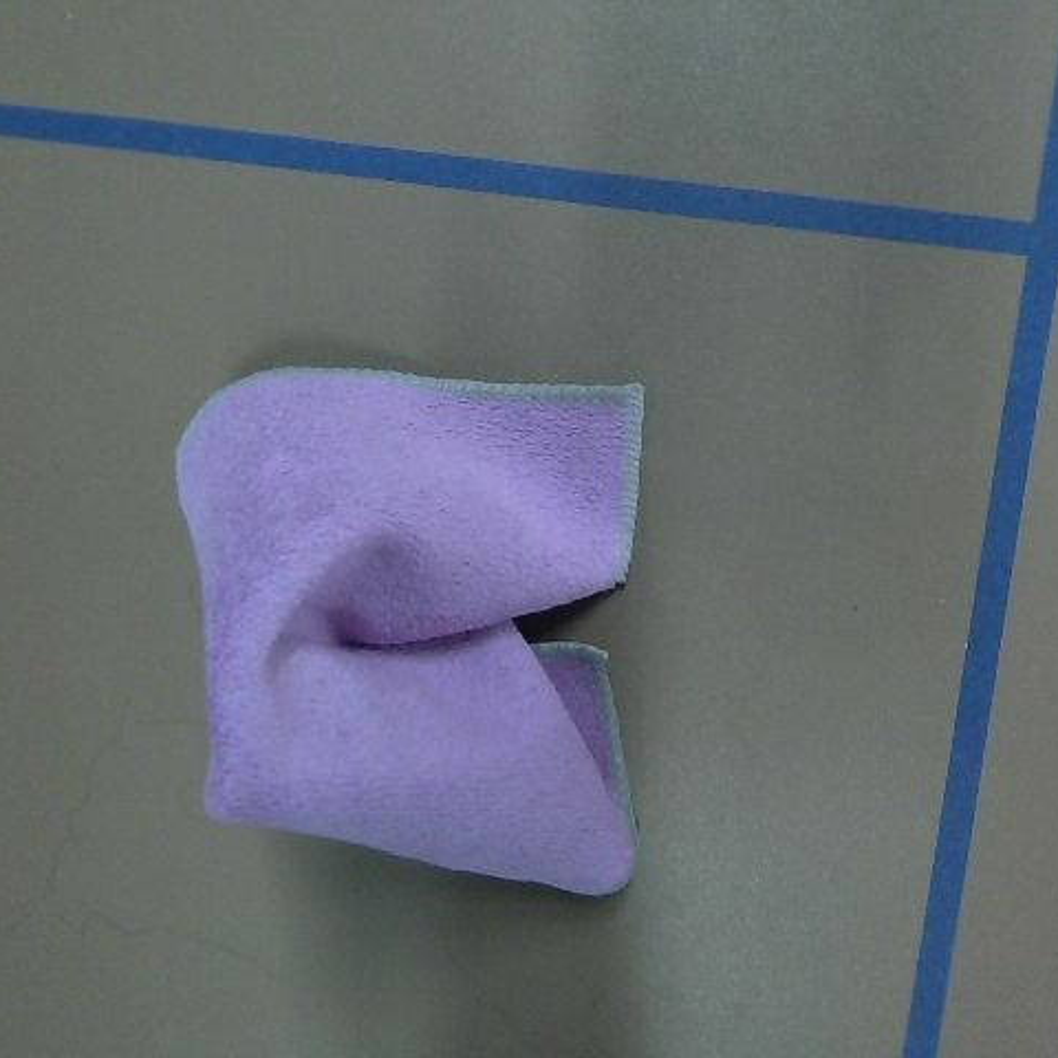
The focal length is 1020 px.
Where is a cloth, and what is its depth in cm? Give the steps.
Position in the image: (406, 640)
Endpoints: (402, 855), (409, 377)
Apparent size = sqrt((409 - 402)**2 + (855 - 377)**2) = 478 px
Physical size ~ 13.6 cm
Distance from the camera = focal length * physical size / apparent size = 1020 * 13.6 / 478 = 29.0 cm
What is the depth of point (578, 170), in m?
0.318
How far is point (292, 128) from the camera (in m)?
0.324
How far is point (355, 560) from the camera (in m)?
0.250
